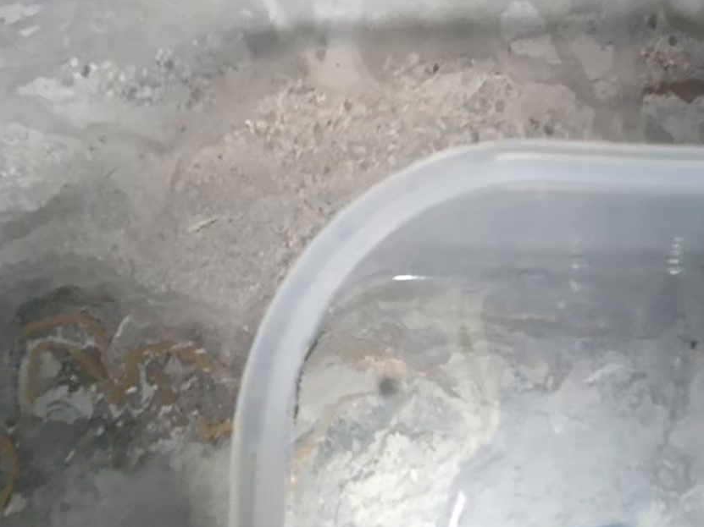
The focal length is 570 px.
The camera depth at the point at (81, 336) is 10.5 cm.
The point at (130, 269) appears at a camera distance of 11.0 cm.
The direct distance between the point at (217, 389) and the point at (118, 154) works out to 4.9 cm.
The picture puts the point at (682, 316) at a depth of 14.9 cm.
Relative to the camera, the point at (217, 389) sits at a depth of 11.3 cm.
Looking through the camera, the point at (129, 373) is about 10.7 cm away.
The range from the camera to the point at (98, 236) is 10.8 cm.
